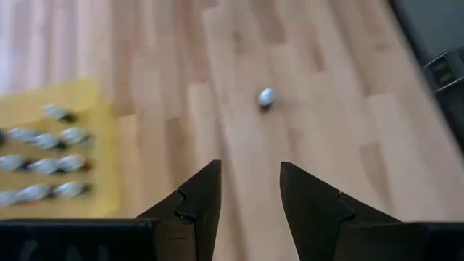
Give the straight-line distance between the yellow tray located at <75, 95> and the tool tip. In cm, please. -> 38.5
